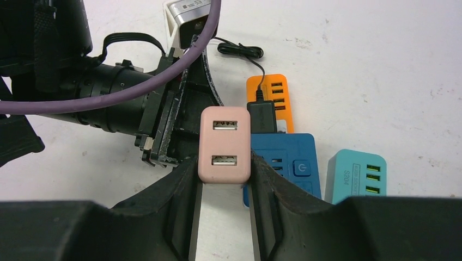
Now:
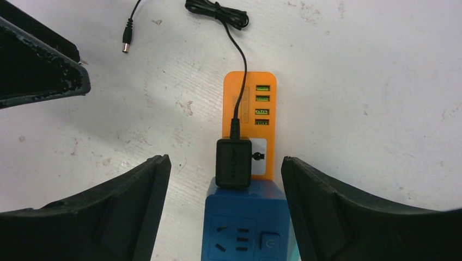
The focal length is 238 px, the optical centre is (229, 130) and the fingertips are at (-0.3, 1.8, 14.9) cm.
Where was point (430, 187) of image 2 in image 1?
[448, 153]
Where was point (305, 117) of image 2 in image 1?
[316, 109]
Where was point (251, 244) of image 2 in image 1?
[285, 171]
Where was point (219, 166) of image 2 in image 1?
[251, 122]
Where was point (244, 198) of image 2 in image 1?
[274, 134]
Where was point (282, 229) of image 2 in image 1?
[310, 154]
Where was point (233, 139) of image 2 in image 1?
[259, 101]
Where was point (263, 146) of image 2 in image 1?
[284, 126]
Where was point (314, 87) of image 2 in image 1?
[318, 87]
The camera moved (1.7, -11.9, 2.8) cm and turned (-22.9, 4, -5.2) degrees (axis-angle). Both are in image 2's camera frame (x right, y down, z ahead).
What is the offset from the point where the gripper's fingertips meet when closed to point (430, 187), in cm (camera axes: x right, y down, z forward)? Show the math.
Same point in image 1: (448, 153)
Lens distortion: small
Without the rotation = (448, 153) rotated by (22.9, -4, 5.2) degrees = (425, 76)
Disparity in y = 76 − 187 = -111 px
Pixels from centre = 76 − 130 = -54 px
Depth = (focal length × move down − pixels from centre × move ahead) / disparity = (238 × (-11.9) − (-54) × 2.8) / (-111) = (-2832.2 − (-151.2)) / (-111) = -2681 / (-111) = 24.2 cm
Right of the camera ≈ 20.9 cm
Down from the camera ≈ 6.0 cm
From the fingertips = (right, down, depth) − fingertips = (20.9, 6.0, 24.2) − (-0.3, 1.8, 14.9) = (21.2, 4.2, 9.3) cm
Would the fingertips close on that exact spot? no
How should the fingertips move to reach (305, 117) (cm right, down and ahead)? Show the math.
Same point in image 1: (316, 109)
Lens distortion: small
Without the rotation = (316, 109) rotated by (22.9, -4, 5.2) degrees = (313, 14)
Disparity in y = 14 − 117 = -103 px
Pixels from centre = 14 − 130 = -116 px
Depth = (focal length × move down − pixels from centre × move ahead) / disparity = (238 × (-11.9) − (-116) × 2.8) / (-103) = (-2832.2 − (-324.8)) / (-103) = -2507.4 / (-103) = 24.3 cm
Right of the camera = (x − centre x) × depth / focal length = (305 − 229) × 24.3 / 238 = 7.8 cm
Down from the camera = (y − centre y) × depth / focal length = (117 − 130) × 24.3 / 238 = -1.3 cm
From the fingertips = (right, down, depth) − fingertips = (7.8, -1.3, 24.3) − (-0.3, 1.8, 14.9) = (8.1, -3.1, 9.4) cm
Would the fingertips close on that exact spot? no
